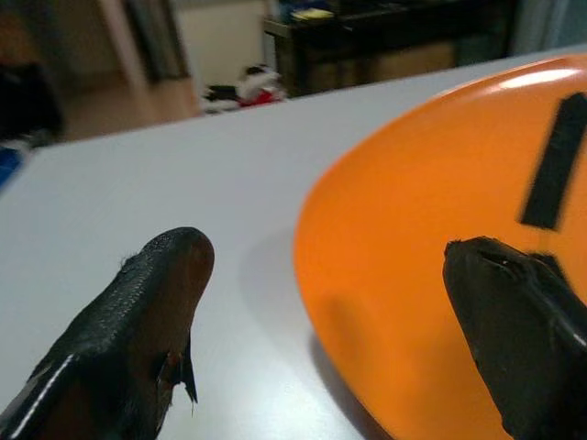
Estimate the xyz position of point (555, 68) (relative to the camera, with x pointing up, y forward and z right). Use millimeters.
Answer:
(94, 226, 156)

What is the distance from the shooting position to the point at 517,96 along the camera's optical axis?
0.228m

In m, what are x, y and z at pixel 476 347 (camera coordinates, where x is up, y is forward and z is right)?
(-0.029, 0.087, 0.041)

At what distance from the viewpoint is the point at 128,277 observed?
71 mm

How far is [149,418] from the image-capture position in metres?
0.067

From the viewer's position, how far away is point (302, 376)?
0.220 meters

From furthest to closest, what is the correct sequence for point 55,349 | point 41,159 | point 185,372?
1. point 41,159
2. point 185,372
3. point 55,349

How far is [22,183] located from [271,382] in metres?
0.516

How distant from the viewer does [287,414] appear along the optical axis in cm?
20.1

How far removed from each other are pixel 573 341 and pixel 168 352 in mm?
71

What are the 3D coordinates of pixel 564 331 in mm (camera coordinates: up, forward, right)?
(-17, 61, 43)

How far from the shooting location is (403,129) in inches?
9.83

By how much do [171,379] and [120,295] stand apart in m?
0.022

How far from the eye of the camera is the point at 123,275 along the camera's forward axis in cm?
7.2

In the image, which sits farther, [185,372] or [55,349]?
[185,372]

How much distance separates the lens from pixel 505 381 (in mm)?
75

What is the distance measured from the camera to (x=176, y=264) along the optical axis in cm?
7.9

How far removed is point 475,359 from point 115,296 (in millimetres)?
79

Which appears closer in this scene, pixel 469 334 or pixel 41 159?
pixel 469 334

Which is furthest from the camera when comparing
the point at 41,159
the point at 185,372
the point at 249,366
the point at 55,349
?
the point at 41,159

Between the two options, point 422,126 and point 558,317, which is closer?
point 558,317

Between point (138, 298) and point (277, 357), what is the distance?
0.184 meters

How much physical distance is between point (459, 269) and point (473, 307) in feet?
0.036
